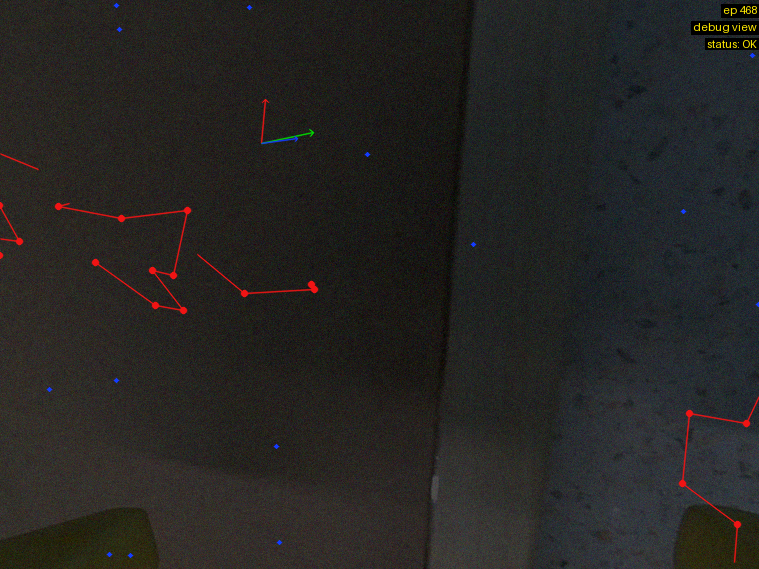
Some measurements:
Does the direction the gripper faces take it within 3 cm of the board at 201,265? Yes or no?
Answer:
no
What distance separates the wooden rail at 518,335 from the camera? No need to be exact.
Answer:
11 cm
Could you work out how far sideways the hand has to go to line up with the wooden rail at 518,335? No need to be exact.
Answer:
right by 2 cm
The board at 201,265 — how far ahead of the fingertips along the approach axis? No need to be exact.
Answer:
5 cm
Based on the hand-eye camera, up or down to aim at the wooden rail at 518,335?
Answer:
up
